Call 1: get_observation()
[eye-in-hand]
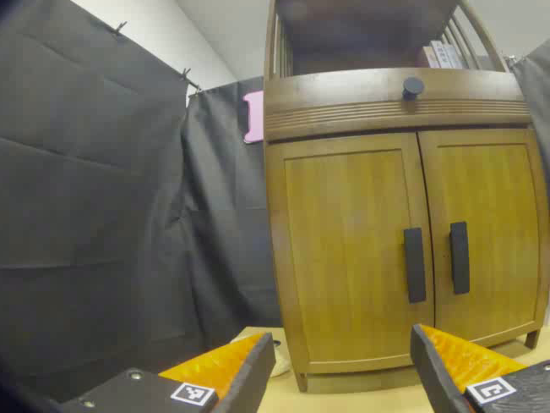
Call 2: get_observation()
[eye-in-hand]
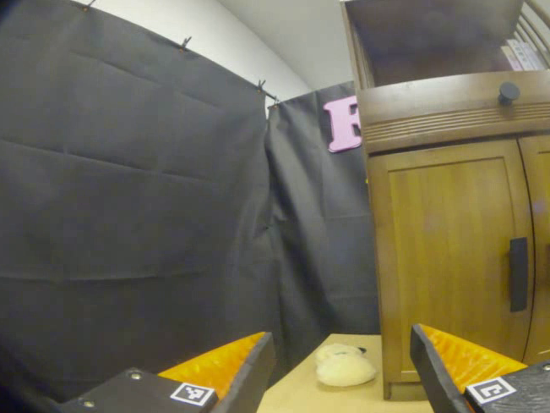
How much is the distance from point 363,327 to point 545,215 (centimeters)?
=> roughly 109.4 cm
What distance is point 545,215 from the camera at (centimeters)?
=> roughly 24.7 cm
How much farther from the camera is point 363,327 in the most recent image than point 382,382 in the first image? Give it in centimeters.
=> 67.0 cm
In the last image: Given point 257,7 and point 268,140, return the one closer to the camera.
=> point 268,140
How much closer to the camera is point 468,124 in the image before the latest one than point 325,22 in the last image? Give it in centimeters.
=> 152.5 cm
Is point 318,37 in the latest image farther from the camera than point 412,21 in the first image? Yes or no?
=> yes
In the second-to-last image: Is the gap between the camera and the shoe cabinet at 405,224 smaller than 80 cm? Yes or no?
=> yes
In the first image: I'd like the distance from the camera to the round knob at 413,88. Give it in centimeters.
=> roughly 35.7 cm
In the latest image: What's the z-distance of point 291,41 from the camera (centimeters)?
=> roughly 217.6 cm
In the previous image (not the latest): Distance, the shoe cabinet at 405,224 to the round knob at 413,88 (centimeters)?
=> roughly 25.4 cm
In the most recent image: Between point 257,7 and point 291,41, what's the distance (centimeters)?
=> roughly 57.1 cm
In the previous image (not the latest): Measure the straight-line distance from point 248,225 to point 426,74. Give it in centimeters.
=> roughly 106.3 cm
